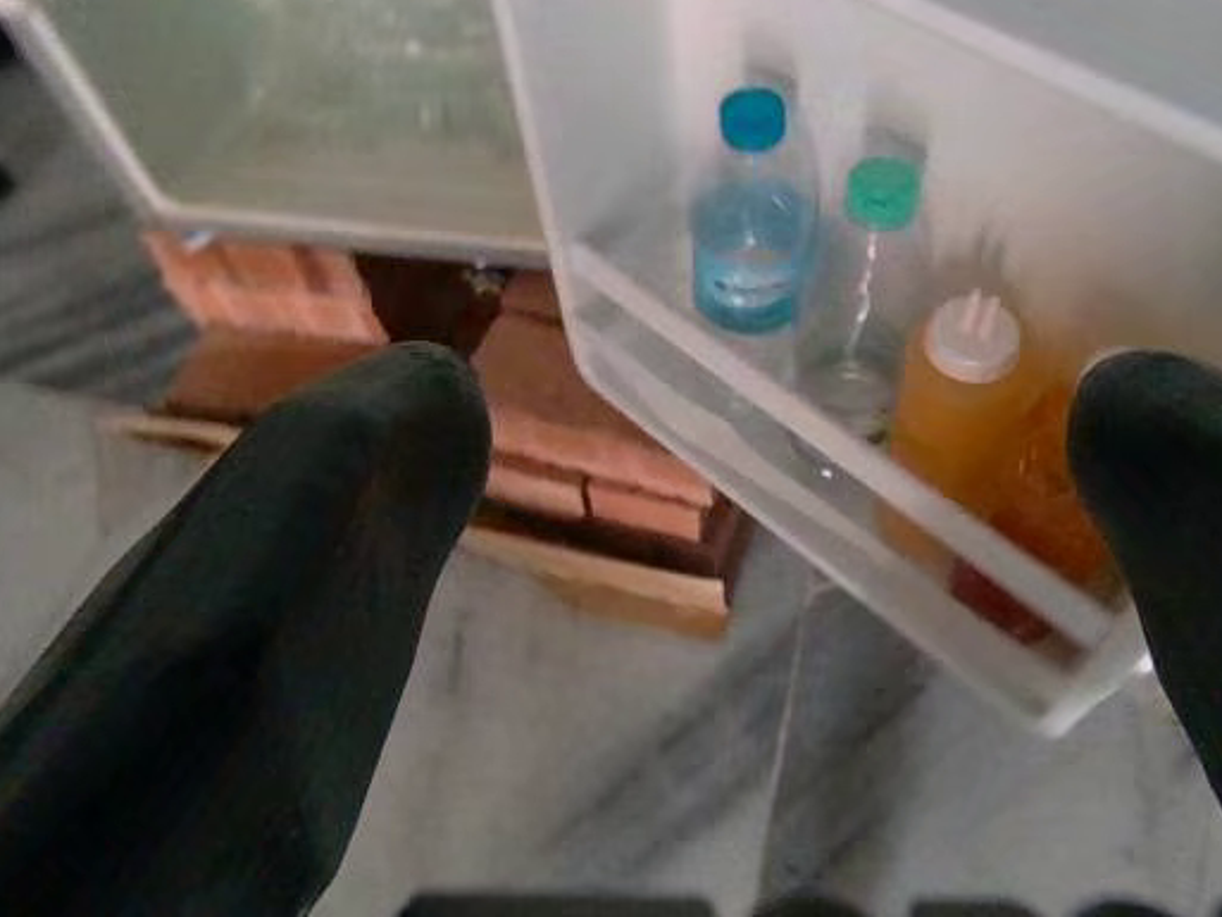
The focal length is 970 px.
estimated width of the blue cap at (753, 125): 2.8 cm
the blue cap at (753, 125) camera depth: 41.6 cm
